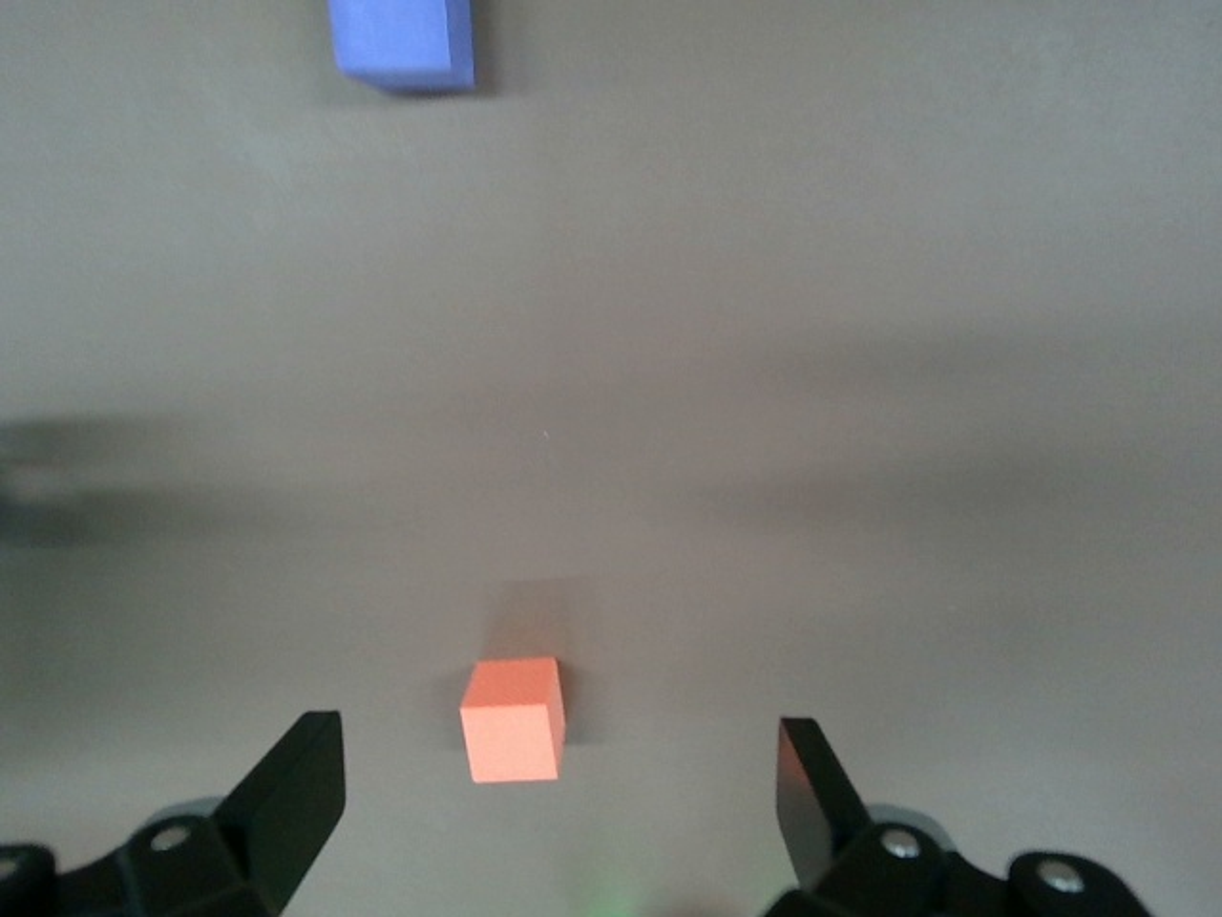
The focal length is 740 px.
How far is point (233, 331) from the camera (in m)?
0.48
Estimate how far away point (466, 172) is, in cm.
44.8
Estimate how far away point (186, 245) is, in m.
0.46
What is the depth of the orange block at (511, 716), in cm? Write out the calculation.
Actual size: about 8.4 cm
Edges: (509, 659), (515, 779)
Size in pixels = sqrt((515 - 509)^2 + (779 - 659)^2) = 120 px
Distance from the camera = focal length * actual size / size in pixels = 740 * 8.4 / 120 = 51.8 cm
